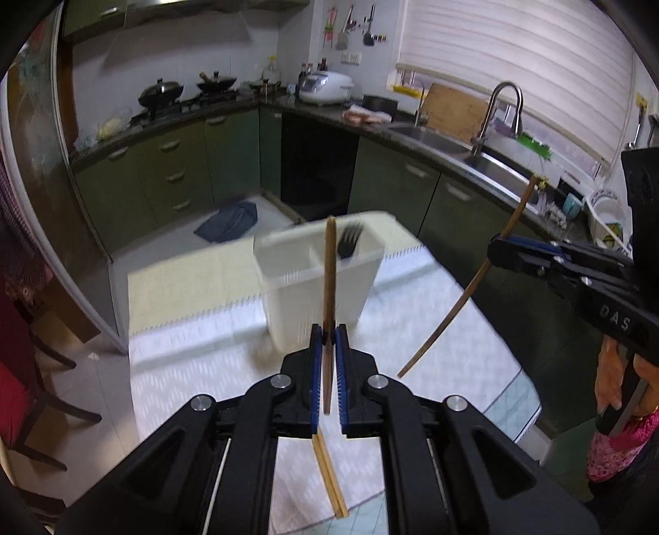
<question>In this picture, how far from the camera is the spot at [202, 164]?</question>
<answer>Along the camera's viewing axis, the spot at [202, 164] is 1.43 meters out.</answer>
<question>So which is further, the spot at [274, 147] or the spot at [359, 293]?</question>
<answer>Between the spot at [274, 147] and the spot at [359, 293], the greater distance from the camera belongs to the spot at [274, 147].</answer>
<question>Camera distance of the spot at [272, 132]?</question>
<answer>The camera depth at the spot at [272, 132] is 1.44 meters.</answer>
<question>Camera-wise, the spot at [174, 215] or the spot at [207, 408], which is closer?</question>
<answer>In the comparison between the spot at [174, 215] and the spot at [207, 408], the closer to the camera is the spot at [207, 408].</answer>
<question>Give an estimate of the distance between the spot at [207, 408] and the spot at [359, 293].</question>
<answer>The spot at [359, 293] lies at a distance from the spot at [207, 408] of about 0.27 meters.</answer>
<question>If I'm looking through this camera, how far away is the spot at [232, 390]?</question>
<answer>In this image, the depth of the spot at [232, 390] is roughly 0.30 meters.</answer>
